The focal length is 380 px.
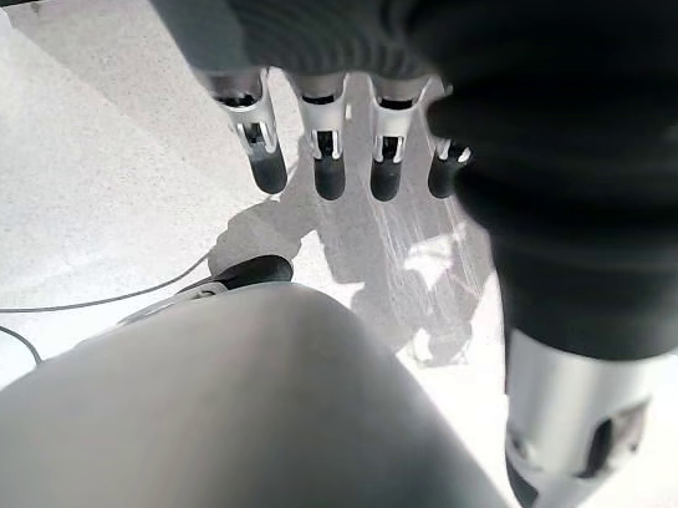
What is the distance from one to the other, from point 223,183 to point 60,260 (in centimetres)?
26.2

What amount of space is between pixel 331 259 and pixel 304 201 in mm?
114

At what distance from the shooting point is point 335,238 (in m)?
0.705

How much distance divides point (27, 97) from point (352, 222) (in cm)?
50.9

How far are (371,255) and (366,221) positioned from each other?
2.58 inches

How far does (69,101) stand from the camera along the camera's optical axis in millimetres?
607

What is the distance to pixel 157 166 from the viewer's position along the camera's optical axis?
0.633 metres

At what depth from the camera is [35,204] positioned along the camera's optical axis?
58.0 centimetres

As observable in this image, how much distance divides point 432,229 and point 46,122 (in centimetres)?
64.2

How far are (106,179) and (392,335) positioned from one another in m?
0.539

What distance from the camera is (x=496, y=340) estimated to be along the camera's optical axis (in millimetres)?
786

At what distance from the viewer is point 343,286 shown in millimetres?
703

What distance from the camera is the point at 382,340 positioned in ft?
2.358

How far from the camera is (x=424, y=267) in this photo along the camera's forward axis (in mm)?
751

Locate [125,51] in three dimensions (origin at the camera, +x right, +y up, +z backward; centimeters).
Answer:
(-32.2, 30.1, -63.4)

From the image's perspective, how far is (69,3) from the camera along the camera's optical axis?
617mm

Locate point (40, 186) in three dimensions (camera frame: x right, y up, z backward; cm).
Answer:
(-42.8, 9.4, -58.5)

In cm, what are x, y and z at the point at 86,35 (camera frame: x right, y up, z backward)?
(-37.0, 31.6, -62.1)
